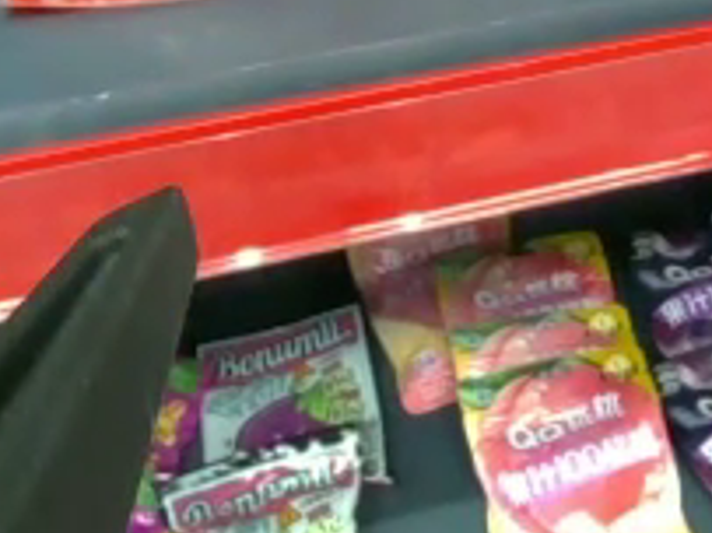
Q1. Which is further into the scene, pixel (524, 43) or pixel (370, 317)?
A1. Pixel (370, 317)

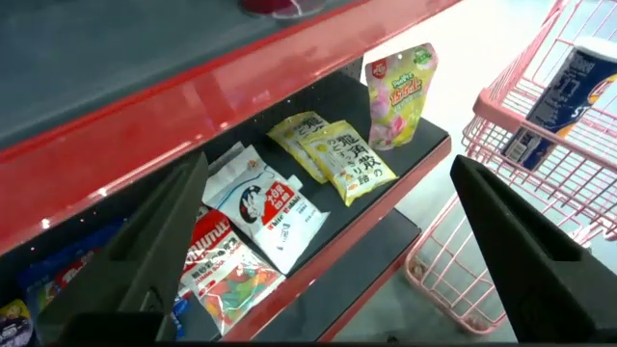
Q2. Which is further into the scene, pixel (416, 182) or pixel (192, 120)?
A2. Pixel (416, 182)

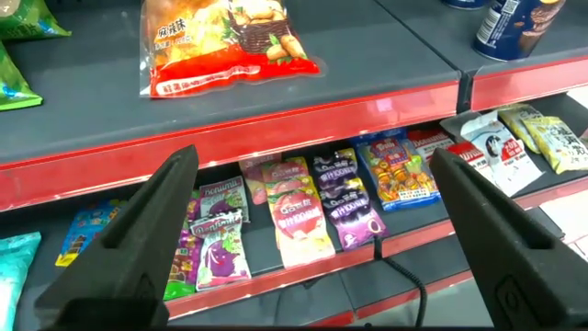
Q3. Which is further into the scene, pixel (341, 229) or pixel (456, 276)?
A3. Pixel (456, 276)

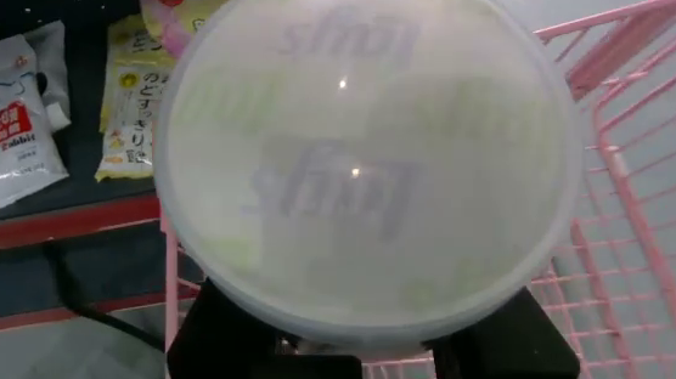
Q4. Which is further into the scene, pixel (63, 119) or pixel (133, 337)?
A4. Pixel (133, 337)

